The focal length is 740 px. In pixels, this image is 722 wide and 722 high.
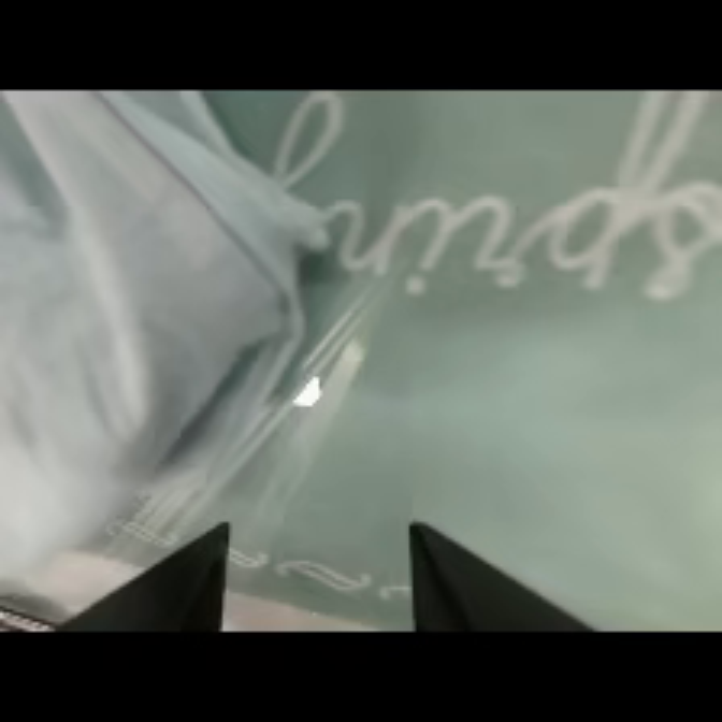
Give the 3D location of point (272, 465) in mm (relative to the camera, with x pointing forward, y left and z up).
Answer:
(239, 13, -21)

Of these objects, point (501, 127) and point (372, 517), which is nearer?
point (501, 127)

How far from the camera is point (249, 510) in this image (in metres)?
0.259

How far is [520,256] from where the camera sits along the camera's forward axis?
0.162m

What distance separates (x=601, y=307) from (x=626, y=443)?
0.037 meters

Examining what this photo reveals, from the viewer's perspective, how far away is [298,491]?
0.792ft

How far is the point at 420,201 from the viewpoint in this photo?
0.164m

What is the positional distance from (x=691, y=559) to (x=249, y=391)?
0.128 m

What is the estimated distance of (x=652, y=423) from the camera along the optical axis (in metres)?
0.172

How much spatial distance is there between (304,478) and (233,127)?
4.34 inches

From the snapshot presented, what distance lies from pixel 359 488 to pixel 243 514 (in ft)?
0.176

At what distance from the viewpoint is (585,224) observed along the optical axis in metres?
0.152

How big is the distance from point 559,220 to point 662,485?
0.237 feet

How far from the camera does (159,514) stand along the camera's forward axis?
0.286 m

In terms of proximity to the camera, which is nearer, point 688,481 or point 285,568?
point 688,481

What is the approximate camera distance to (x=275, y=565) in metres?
0.272

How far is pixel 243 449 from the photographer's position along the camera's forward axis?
0.791ft

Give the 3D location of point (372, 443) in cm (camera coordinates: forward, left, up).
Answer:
(21.5, -1.7, -1.2)

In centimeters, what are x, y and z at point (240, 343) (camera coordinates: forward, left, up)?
(21.3, 2.1, 1.7)

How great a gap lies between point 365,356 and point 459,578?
66 mm

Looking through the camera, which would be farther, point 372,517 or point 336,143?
point 372,517
